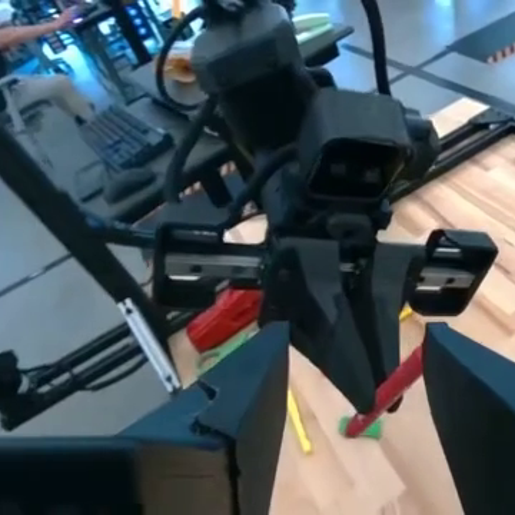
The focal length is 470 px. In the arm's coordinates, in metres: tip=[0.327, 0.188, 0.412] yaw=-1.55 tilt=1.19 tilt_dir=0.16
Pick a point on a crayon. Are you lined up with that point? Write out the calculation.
Crayon: at (386, 392)
Going straight down, the gripper lands: below the picture
Gap right in the picture ≈ -0.008 m
Gap up in the picture ≈ 0.027 m
Picture right, in the arm's axes = (cos(yaw), sin(yaw)) = (cos(-1.55), sin(-1.55)) = (0.021, -1.000)
Picture up, in the arm's axes = (-sin(yaw), cos(yaw)) = (1.000, 0.021)
Move = gap right × picture right + gap up × picture up = -0.008 × (0.021, -1.000) + 0.027 × (1.000, 0.021) = (0.027, 0.009) m
New position = tip + move = (0.327, 0.188) + (0.027, 0.009) = (0.354, 0.197) m
Distance to move = √(0.027² + 0.009²) = 0.028 m
Lined up (within 0.02 m)? 0.028 ≥ 0.02, so no
